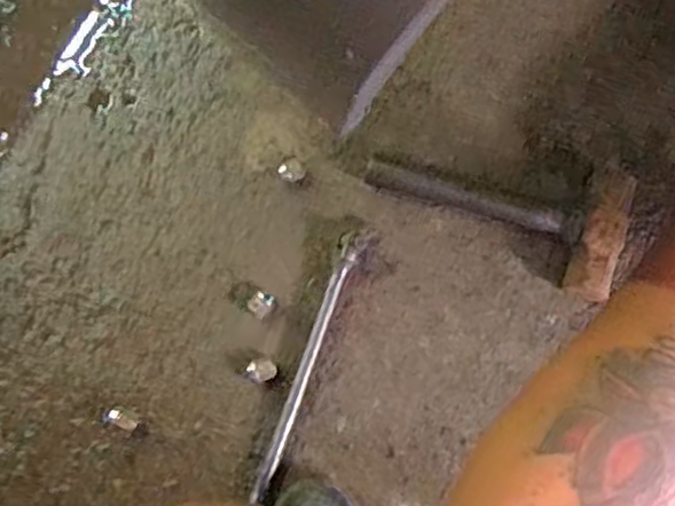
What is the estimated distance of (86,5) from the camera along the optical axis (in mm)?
803

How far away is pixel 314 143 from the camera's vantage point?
74.5 cm

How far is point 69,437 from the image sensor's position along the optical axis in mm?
705

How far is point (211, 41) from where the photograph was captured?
2.534 ft

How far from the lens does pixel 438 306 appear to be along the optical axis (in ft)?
2.331

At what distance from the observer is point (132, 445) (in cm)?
70.3

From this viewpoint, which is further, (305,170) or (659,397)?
(305,170)

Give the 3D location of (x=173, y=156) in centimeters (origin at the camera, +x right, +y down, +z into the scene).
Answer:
(-16.7, -10.0, 76.0)

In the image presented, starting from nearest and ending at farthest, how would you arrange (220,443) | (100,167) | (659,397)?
(659,397) → (220,443) → (100,167)

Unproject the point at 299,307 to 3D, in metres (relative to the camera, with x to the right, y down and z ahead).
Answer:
(-0.036, 0.053, 0.715)

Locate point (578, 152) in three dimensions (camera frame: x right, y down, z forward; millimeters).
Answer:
(251, -105, 730)

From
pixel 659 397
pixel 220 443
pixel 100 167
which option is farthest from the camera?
pixel 100 167

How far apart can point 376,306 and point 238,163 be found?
0.203 metres

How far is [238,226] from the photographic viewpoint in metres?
0.738

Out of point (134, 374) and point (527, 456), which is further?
point (134, 374)

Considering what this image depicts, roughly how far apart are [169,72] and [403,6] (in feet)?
0.840

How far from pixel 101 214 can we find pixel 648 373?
1.962 feet

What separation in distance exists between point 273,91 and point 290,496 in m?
0.400

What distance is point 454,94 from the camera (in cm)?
75.2

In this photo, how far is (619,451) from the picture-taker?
0.273 metres

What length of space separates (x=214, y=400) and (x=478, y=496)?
17.96 inches

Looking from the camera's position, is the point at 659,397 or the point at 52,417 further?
the point at 52,417

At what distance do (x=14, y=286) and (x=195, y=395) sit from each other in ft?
0.686
